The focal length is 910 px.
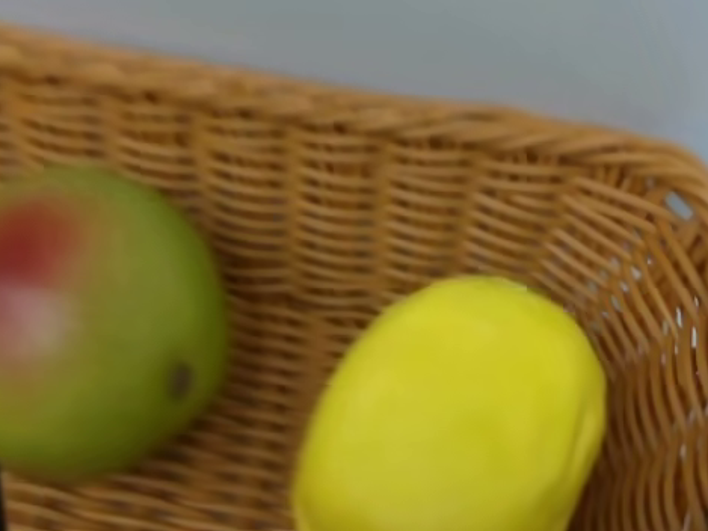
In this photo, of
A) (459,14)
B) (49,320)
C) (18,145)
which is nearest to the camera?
(49,320)

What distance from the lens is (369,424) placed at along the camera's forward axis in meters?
0.182

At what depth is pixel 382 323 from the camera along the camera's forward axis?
20.0cm

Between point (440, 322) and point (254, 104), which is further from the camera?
point (254, 104)

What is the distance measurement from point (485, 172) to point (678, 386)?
68 mm

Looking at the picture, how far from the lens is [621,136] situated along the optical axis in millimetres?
224

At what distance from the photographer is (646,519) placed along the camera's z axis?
20.6cm

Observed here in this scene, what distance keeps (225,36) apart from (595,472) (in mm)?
143

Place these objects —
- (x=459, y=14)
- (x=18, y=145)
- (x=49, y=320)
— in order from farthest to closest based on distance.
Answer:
1. (x=18, y=145)
2. (x=459, y=14)
3. (x=49, y=320)

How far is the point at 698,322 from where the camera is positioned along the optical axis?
0.212 metres

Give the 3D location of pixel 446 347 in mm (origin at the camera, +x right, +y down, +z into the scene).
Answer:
(19, 17, 188)

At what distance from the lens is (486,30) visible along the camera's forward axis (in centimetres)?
21.9

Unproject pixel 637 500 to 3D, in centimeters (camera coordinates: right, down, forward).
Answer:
(6.5, 5.4, 21.1)

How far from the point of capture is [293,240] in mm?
246

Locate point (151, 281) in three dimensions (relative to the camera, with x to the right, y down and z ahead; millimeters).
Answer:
(-42, 3, 190)

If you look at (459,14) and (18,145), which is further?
(18,145)

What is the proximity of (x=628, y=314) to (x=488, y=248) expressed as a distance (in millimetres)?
39

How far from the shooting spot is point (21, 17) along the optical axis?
232 millimetres

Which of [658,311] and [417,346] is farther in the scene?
[658,311]

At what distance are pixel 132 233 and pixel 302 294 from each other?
0.239 feet

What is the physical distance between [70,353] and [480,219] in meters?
0.110

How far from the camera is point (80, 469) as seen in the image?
7.39 inches
